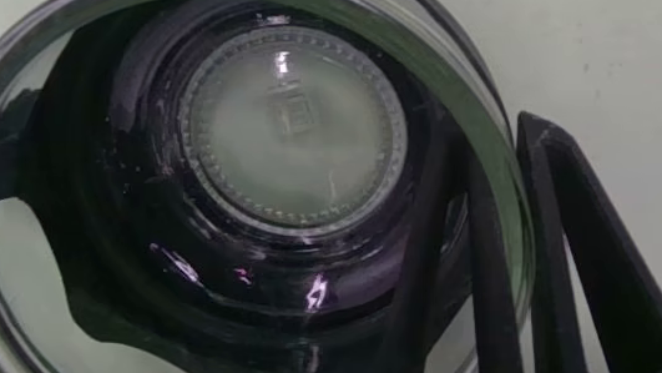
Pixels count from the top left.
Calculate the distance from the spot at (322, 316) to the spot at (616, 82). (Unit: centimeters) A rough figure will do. 7
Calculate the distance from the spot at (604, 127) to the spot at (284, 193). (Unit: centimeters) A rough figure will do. 7
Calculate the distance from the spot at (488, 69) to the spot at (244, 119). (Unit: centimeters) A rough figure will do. 5
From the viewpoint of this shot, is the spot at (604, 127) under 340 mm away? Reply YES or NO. YES
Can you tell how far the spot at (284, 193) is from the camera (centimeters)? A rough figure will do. 17
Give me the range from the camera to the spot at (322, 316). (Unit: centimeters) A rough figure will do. 17
